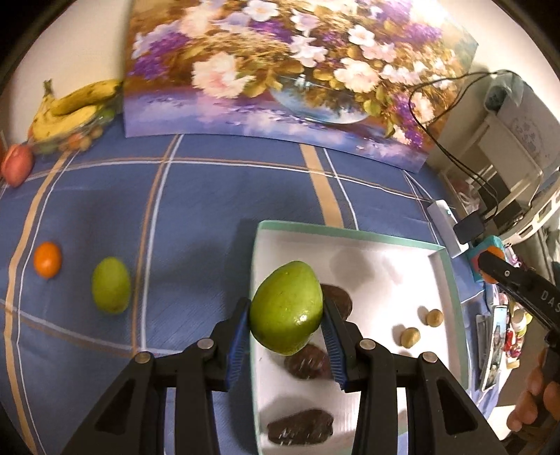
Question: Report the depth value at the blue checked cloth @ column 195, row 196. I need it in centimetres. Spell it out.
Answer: twenty-two centimetres

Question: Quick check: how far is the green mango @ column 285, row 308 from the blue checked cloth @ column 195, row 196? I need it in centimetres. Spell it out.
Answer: eighteen centimetres

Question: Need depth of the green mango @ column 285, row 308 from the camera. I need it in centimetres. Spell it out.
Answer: ten centimetres

